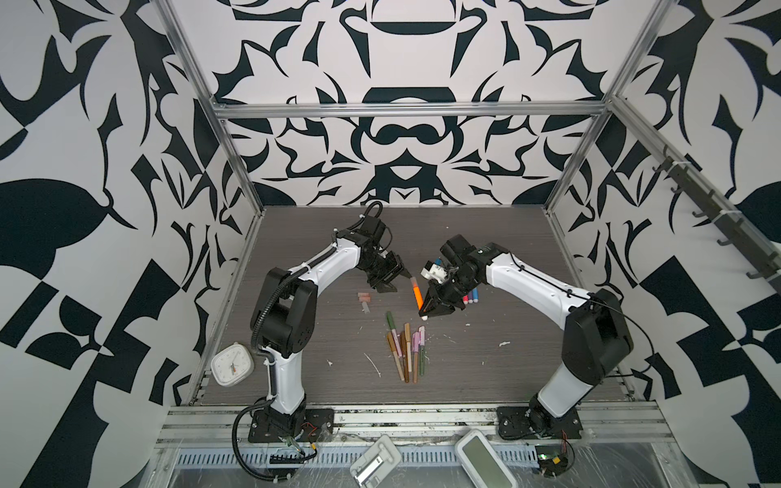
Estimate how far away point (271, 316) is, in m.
0.518
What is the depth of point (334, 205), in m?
1.255
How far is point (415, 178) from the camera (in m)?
1.175
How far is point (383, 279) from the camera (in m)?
0.821
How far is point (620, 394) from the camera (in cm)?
80.8
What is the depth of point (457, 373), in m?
0.842
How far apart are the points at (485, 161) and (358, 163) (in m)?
0.464
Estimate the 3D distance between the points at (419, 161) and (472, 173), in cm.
21.0
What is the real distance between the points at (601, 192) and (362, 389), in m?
0.950
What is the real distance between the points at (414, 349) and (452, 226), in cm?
50.0
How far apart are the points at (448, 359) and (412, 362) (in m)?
0.101
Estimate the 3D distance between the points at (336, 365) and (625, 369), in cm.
82.1
